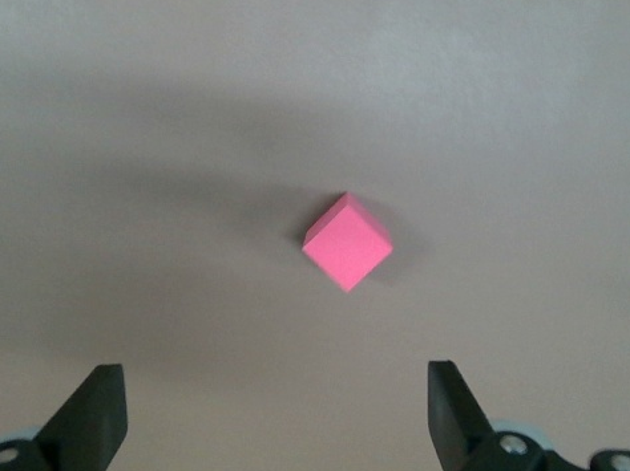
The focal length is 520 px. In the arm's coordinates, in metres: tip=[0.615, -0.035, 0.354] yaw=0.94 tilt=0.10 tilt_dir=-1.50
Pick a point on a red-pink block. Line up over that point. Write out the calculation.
Red-pink block: at (348, 242)
Spot straight below the gripper: (323, 179)
Gap right in the picture ≈ 0.025 m
Gap up in the picture ≈ -0.048 m
Picture right, in the arm's axes = (cos(yaw), sin(yaw)) = (cos(0.94), sin(0.94)) = (0.590, 0.808)
Picture up, in the arm's axes = (-sin(yaw), cos(yaw)) = (-0.808, 0.590)
Move = gap right × picture right + gap up × picture up = 0.025 × (0.590, 0.808) + (-0.048) × (-0.808, 0.590) = (0.054, -0.008) m
Target = tip + move = (0.615, -0.035) + (0.054, -0.008) = (0.669, -0.043) m
Distance to move = √(0.054² + (-0.008)²) = 0.055 m
Lined up to begin with (within 0.02 m)? 0.055 ≥ 0.02, so no
